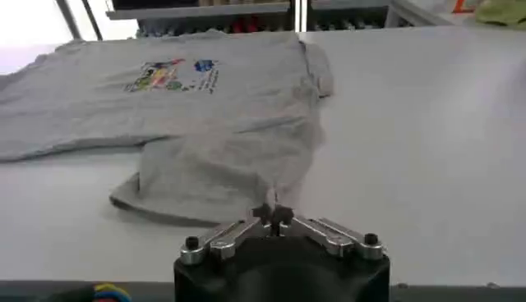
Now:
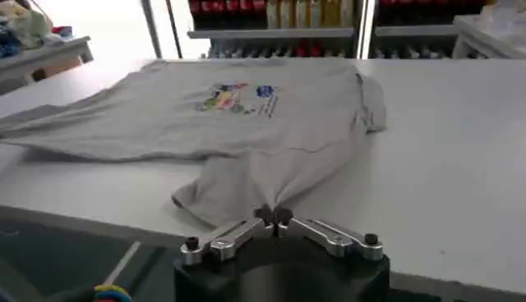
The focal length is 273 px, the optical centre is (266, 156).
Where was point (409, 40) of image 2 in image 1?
[345, 15]
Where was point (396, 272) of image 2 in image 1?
hidden
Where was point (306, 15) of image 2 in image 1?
out of view
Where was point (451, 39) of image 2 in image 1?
[383, 12]
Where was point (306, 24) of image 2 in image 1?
[239, 0]
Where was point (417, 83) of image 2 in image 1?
[356, 53]
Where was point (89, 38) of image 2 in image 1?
out of view
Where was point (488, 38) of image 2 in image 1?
[418, 7]
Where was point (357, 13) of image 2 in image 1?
out of view
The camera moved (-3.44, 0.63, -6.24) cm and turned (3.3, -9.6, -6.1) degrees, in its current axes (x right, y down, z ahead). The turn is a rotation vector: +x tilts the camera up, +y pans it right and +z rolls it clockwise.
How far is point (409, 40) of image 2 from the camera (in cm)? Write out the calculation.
In image 1: (345, 15)
Lens distortion: small
With the camera's turn undone = (345, 15) rotated by (-3.3, 9.6, 6.1) degrees = (409, 37)
Parallax in y = 37 - 40 = -3 px, too small to triangulate
Depth ≈ 143.2 cm
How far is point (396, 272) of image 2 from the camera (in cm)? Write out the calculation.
In image 1: hidden, so can't triangulate
Depth ≈ 22.1 cm
